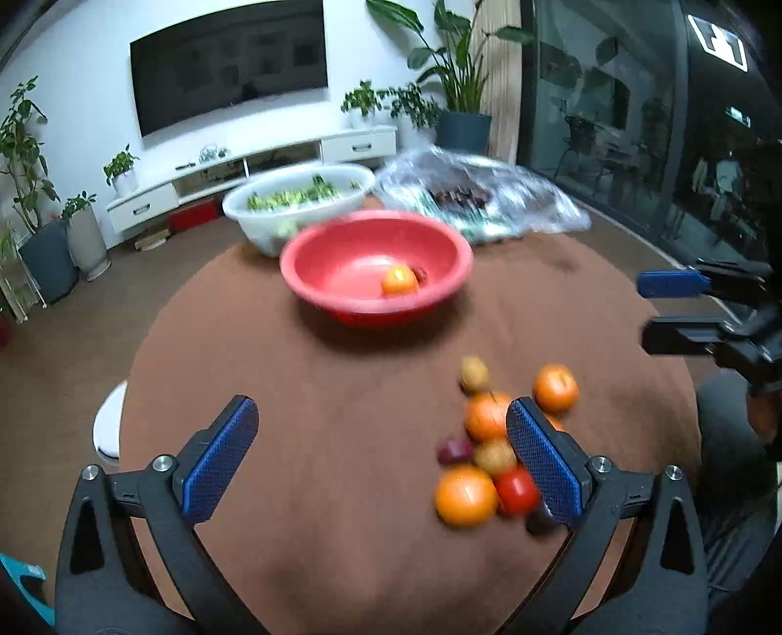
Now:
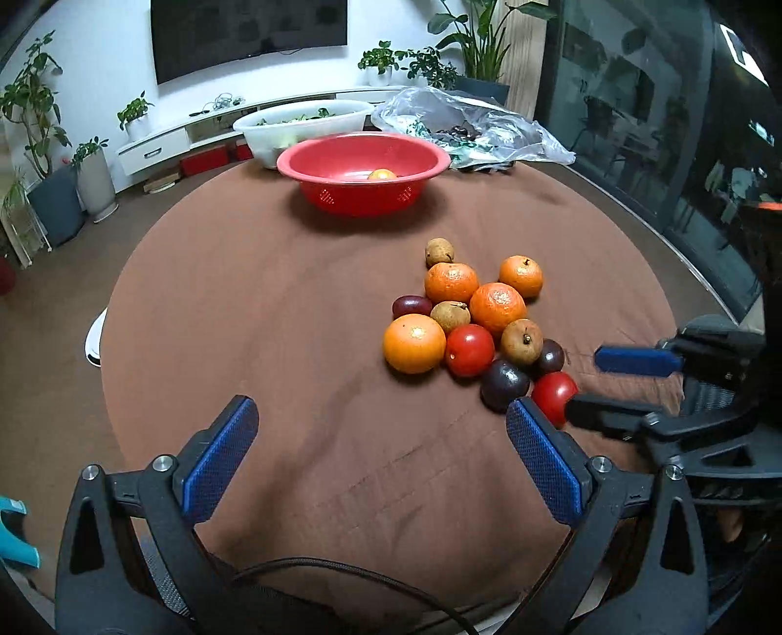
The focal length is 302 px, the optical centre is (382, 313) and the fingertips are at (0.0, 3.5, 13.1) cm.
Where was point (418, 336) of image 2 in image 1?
[473, 499]
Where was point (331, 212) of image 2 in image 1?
[349, 326]
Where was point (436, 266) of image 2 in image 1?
[476, 402]
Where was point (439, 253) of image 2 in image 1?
[477, 381]
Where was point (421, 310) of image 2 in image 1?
[466, 459]
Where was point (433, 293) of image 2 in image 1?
[476, 435]
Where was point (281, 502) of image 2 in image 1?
out of view
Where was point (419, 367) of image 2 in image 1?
[475, 522]
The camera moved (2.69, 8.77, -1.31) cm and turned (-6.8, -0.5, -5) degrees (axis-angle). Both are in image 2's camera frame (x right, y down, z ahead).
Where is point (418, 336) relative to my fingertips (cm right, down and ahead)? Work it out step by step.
Match in image 1: (473, 499)
Lens distortion: too large to triangulate
Estimated depth ≈ 18.2 cm
Right of the camera = (x - centre x) × depth / focal length = (418 - 382) × 18.2 / 302 = 2.2 cm
Down from the camera = (y - centre y) × depth / focal length = (336 - 313) × 18.2 / 302 = 1.4 cm
From the fingertips = (right, down, depth) - fingertips = (2.2, 1.4, 18.2) - (0.0, 3.5, 13.1) = (2.2, -2.1, 5.1) cm
Between the fingers? no
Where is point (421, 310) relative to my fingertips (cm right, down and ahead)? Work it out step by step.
Match in image 1: (466, 459)
Lens distortion: too large to triangulate
Estimated depth ≈ 22.0 cm
Right of the camera = (x - centre x) × depth / focal length = (421 - 382) × 22.0 / 302 = 2.8 cm
Down from the camera = (y - centre y) × depth / focal length = (310 - 313) × 22.0 / 302 = -0.2 cm
From the fingertips = (right, down, depth) - fingertips = (2.8, -0.2, 22.0) - (0.0, 3.5, 13.1) = (2.8, -3.7, 8.9) cm
Between the fingers? no
